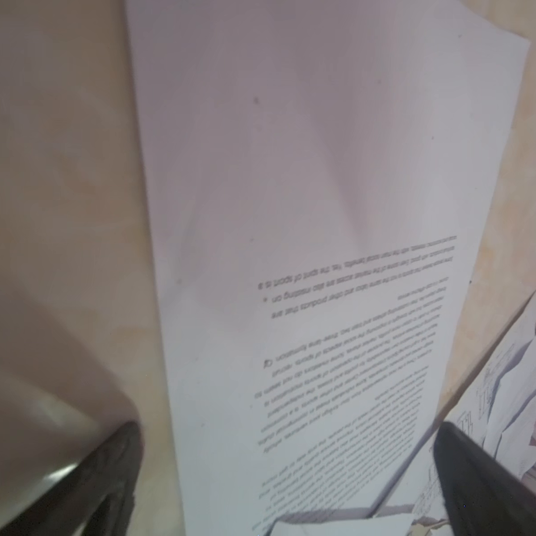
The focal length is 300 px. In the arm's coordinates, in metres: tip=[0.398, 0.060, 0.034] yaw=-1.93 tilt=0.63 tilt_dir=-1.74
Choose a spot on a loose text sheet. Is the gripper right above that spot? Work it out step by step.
Loose text sheet: at (308, 186)
Going straight down, the gripper lands at: (240, 386)
Offset right in the image ≈ 0.031 m
Offset up in the image ≈ 0.069 m
Image right, in the arm's axes = (cos(yaw), sin(yaw)) = (cos(-1.93), sin(-1.93)) = (-0.352, -0.936)
Image up, in the arm's axes = (-sin(yaw), cos(yaw)) = (0.936, -0.352)
Move = offset right * image right + offset up * image up = 0.031 * (-0.352, -0.936) + 0.069 * (0.936, -0.352) = (0.054, -0.053) m
New position = tip + move = (0.398, 0.060) + (0.054, -0.053) = (0.452, 0.007) m
Length of the move = sqrt(0.054^2 + (-0.053)^2) = 0.076 m
Lined up (within 0.02 m)? 0.076 >= 0.02, so no
